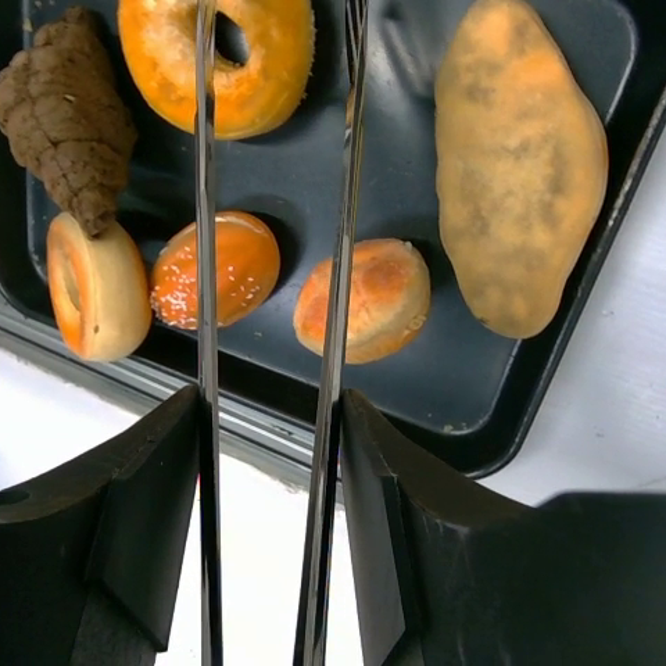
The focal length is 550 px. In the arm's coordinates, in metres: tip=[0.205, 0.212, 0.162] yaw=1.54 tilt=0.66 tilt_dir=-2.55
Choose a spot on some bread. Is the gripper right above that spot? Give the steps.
Bread: at (523, 168)
Going straight down, the gripper lands at: (368, 307)
Error right in the picture ≈ 0.051 m
Error up in the picture ≈ 0.056 m
Picture right, in the arm's axes = (cos(yaw), sin(yaw)) = (cos(1.54), sin(1.54)) = (0.031, 1.000)
Picture up, in the arm's axes = (-sin(yaw), cos(yaw)) = (-1.000, 0.031)
Move = error right × picture right + error up × picture up = 0.051 × (0.031, 1.000) + 0.056 × (-1.000, 0.031) = (-0.054, 0.053) m
Goal = tip + move = (0.205, 0.212) + (-0.054, 0.053) = (0.151, 0.265) m
Length of the move = √((-0.054)² + 0.053²) = 0.076 m
Lined up (within 0.02 m)? 0.076 ≥ 0.02, so no
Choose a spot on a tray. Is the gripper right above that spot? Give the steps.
Tray: at (454, 382)
Going straight down, the gripper lands at: (368, 307)
Error right in the picture ≈ 0.031 m
Error up in the picture ≈ -0.054 m
Picture right, in the arm's axes = (cos(yaw), sin(yaw)) = (cos(1.54), sin(1.54)) = (0.031, 1.000)
Picture up, in the arm's axes = (-sin(yaw), cos(yaw)) = (-1.000, 0.031)
Move = error right × picture right + error up × picture up = 0.031 × (0.031, 1.000) + (-0.054) × (-1.000, 0.031) = (0.055, 0.029) m
Goal = tip + move = (0.205, 0.212) + (0.055, 0.029) = (0.260, 0.241) m
Length of the move = √(0.055² + 0.029²) = 0.062 m
Lined up (within 0.02 m)? 0.062 ≥ 0.02, so no
